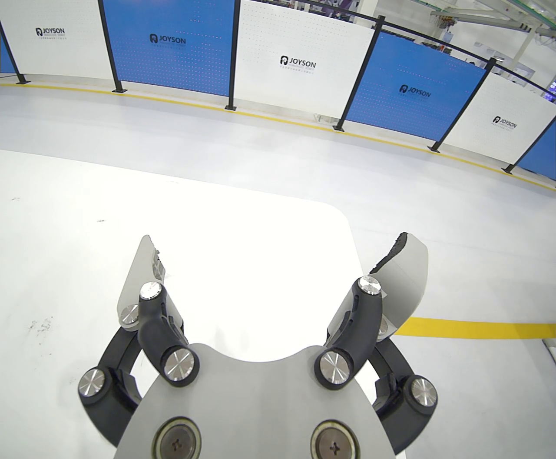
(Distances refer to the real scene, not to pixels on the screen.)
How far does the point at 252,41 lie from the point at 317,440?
7.234 feet

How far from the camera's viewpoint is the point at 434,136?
193.6cm

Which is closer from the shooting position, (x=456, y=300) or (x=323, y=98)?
(x=456, y=300)

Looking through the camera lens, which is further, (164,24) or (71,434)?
(164,24)

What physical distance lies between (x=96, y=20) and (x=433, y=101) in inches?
119.08

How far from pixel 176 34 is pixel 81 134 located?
1.118 metres

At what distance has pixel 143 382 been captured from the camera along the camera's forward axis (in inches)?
7.75

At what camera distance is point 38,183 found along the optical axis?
14.83 inches

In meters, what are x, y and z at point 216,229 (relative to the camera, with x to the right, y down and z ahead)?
(-0.083, 0.011, 0.358)

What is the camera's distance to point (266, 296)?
0.940 ft

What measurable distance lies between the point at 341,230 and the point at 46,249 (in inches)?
18.63

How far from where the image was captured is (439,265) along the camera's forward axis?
45.84 inches

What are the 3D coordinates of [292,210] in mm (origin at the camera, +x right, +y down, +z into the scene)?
(55, -24, 417)

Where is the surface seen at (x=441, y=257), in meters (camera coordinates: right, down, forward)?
(1.105, 0.213, 1.212)

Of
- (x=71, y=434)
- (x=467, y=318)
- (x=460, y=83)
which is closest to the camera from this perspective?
(x=71, y=434)

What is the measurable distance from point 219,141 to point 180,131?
1.120 ft

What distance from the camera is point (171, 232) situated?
34.2cm

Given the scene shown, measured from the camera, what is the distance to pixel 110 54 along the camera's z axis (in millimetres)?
1789

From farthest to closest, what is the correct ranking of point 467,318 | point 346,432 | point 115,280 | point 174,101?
point 174,101 > point 467,318 > point 115,280 > point 346,432

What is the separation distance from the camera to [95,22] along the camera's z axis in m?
1.618

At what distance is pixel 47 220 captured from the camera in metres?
0.325

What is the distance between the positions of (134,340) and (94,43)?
2.775 meters
